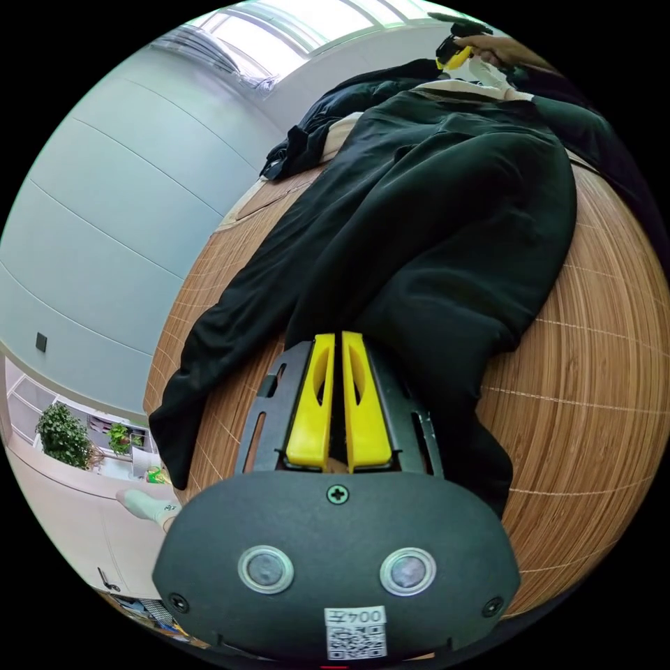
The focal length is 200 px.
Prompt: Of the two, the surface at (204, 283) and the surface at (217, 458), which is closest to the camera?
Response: surface at (217, 458)

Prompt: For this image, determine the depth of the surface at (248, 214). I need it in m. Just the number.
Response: 0.655

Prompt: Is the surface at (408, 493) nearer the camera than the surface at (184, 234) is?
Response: Yes

